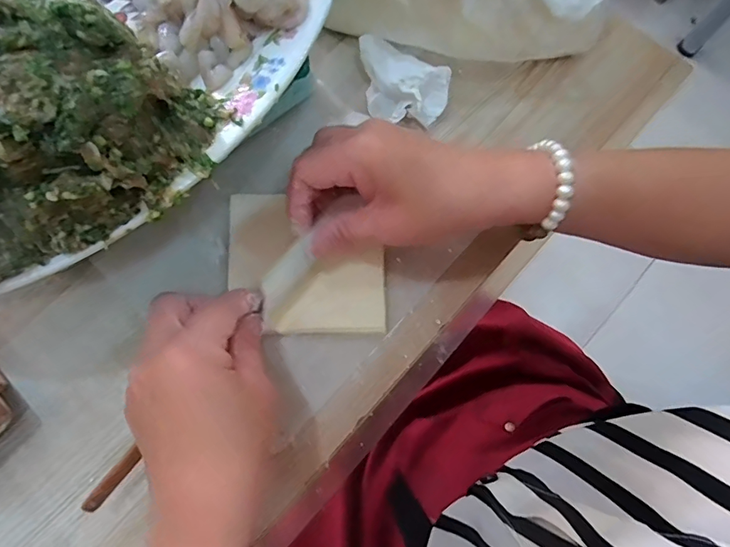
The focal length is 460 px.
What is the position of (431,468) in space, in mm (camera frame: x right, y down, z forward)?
(62, 179, 426)

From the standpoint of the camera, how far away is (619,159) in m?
0.270

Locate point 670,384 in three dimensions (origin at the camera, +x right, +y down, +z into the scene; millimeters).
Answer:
(457, 166, 692)

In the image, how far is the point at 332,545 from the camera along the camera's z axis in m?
0.455

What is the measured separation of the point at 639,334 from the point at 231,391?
71.0 cm

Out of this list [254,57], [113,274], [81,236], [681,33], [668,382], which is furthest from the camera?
[681,33]

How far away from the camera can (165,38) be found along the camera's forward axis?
0.820 ft

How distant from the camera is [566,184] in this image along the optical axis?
0.810 ft

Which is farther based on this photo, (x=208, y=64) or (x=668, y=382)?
(x=668, y=382)

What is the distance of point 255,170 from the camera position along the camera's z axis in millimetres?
327

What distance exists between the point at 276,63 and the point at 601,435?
11.16 inches

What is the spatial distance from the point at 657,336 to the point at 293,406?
2.098 feet

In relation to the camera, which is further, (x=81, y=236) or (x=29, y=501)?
(x=29, y=501)

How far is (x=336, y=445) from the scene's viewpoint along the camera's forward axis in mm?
281

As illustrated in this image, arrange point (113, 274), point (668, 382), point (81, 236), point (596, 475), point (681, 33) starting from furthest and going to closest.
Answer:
point (681, 33) > point (668, 382) > point (113, 274) > point (596, 475) > point (81, 236)

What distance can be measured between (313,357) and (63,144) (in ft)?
0.585

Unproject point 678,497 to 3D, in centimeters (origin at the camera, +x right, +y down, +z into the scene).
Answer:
(14.9, 10.6, 22.0)

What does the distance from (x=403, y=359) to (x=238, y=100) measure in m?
0.179

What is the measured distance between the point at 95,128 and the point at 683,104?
5.798 ft

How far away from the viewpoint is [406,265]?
311mm

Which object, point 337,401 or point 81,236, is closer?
point 81,236

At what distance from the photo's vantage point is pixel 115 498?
0.900 ft

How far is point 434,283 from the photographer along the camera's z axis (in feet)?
1.013
